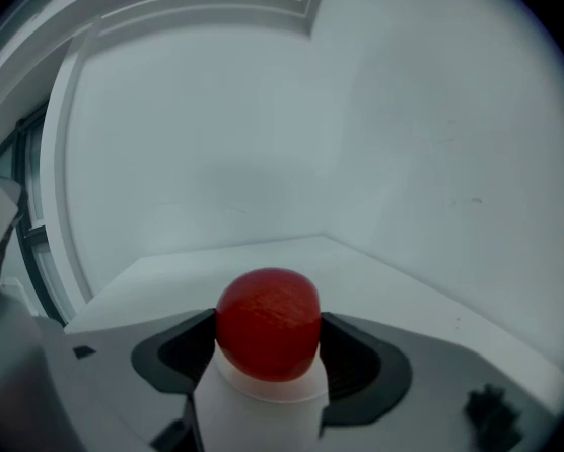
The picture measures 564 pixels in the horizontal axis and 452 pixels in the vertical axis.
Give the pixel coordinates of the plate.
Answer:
(261,423)

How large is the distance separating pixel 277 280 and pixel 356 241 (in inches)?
17.91

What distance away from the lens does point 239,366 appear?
0.216 ft

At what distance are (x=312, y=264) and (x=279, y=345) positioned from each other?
342 millimetres

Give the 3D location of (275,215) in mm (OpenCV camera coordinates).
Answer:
(-22, -35, 528)

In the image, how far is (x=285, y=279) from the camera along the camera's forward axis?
0.258 ft

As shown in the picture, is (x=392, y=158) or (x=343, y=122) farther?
(x=343, y=122)

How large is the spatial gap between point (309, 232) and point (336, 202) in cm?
14.8

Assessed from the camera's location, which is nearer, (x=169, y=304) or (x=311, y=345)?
(x=311, y=345)

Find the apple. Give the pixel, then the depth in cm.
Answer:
[270, 320], 6.4 cm

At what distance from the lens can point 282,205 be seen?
0.53 meters

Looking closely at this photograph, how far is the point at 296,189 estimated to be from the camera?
526 millimetres

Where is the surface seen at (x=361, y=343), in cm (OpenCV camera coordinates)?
(3.3, 4.6, 4.8)

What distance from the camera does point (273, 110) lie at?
43.5 centimetres

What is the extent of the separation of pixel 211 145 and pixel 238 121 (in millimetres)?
113

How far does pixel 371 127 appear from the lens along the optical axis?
0.34 metres

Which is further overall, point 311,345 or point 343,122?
point 343,122

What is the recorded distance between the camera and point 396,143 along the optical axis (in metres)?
0.30

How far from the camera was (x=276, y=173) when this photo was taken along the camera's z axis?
1.611 ft
